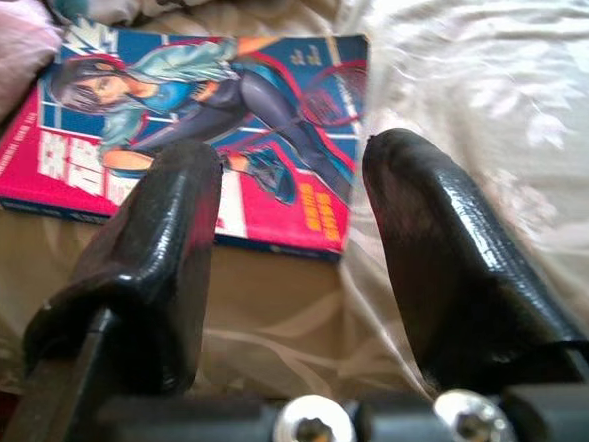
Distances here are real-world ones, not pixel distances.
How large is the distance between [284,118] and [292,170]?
0.037m

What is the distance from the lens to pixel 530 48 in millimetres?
292

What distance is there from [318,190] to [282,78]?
8.4cm

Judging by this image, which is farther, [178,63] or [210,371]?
[178,63]

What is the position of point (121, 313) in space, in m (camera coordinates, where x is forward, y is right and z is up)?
(0.064, -0.028, -0.015)

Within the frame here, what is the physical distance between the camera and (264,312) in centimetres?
20.9

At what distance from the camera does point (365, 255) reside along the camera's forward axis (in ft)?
0.689

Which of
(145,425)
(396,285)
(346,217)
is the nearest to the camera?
(145,425)

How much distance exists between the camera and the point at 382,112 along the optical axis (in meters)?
0.257

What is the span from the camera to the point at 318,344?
0.208m

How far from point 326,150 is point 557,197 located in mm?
134

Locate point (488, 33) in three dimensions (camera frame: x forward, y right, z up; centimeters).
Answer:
(30.0, 14.7, 14.2)

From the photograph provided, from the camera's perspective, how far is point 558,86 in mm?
271

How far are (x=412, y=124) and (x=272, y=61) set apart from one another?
0.099m

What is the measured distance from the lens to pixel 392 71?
276mm

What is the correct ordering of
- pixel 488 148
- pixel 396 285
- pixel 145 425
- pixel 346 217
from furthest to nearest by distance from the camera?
pixel 488 148, pixel 346 217, pixel 396 285, pixel 145 425

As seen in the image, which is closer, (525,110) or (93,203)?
(93,203)

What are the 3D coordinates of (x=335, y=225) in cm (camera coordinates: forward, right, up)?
(20.8, 2.1, -0.2)

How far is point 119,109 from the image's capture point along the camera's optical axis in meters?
0.245

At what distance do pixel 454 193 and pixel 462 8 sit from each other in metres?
0.318

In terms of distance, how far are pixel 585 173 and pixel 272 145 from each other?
0.608ft

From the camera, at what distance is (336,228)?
0.682 feet

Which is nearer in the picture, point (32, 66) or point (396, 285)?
point (396, 285)
